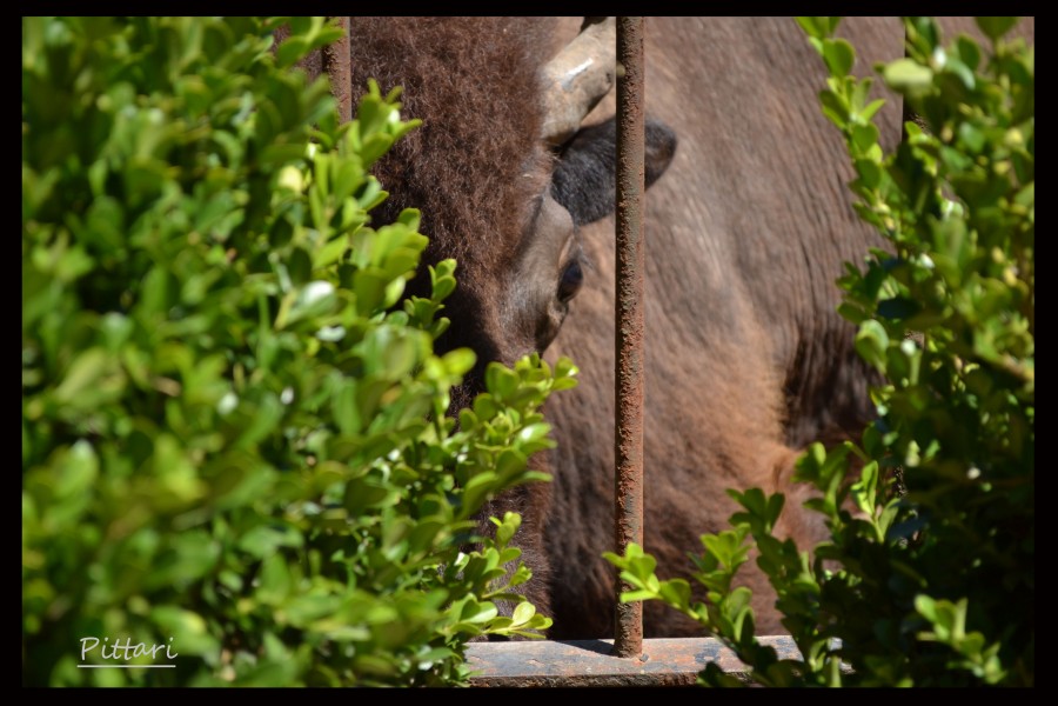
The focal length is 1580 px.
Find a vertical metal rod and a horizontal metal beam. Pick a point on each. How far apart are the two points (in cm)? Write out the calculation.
Vertical metal rod: pixel (628, 314), depth ≈ 119.8 cm
Horizontal metal beam: pixel (605, 664), depth ≈ 120.0 cm
Offset in the image plane ≈ 26.6 cm
Depth offset = 120.0 − 119.8 = 0.2 cm
Straight-line distance = √(offset in the image plane² + depth offset²) = √(26.6² + 0.2²) = 26.6 cm
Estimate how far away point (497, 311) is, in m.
1.609
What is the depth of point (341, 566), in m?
0.865
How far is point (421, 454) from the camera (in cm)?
91.2
